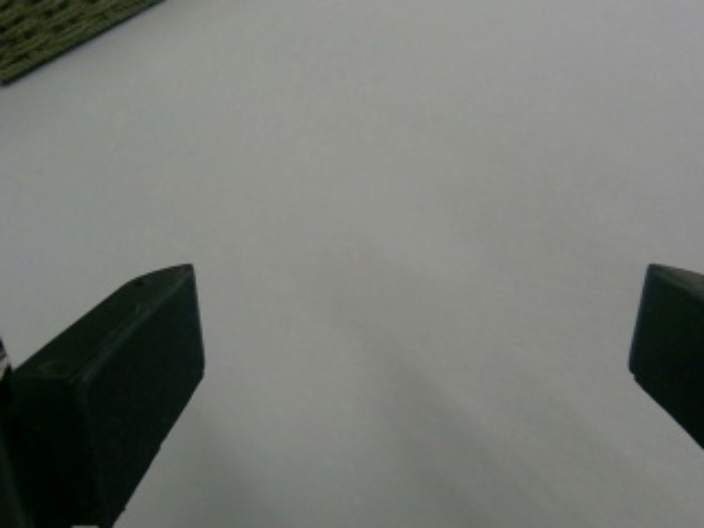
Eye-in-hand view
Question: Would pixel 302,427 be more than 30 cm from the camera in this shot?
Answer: No

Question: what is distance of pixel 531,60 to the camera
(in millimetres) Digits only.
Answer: 255

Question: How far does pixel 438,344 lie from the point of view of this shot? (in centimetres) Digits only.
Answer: 18.9

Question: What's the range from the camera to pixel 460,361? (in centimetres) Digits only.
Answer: 18.4

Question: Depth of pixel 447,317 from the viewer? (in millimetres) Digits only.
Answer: 194

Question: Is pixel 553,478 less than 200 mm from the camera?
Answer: Yes

